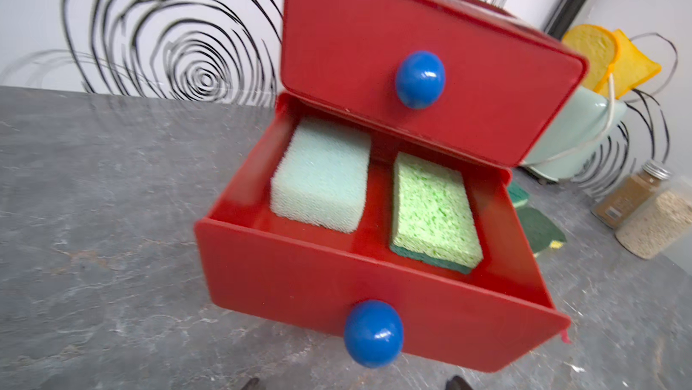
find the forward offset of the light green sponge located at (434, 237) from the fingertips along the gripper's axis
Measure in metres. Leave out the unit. 0.132
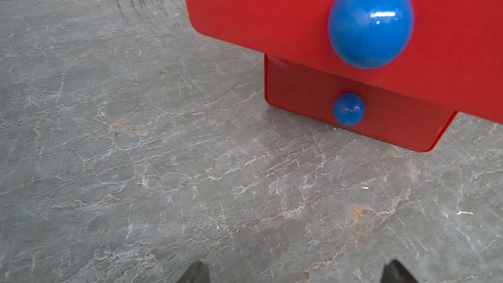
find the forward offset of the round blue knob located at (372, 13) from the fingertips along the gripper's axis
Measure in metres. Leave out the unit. 0.037
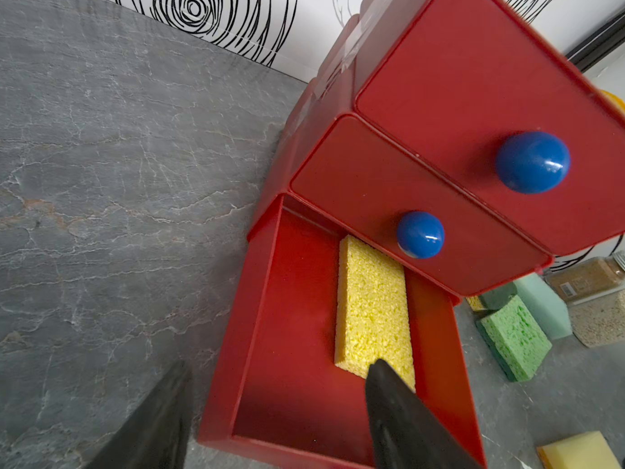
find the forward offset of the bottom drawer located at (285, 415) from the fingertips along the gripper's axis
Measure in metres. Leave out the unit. 0.065
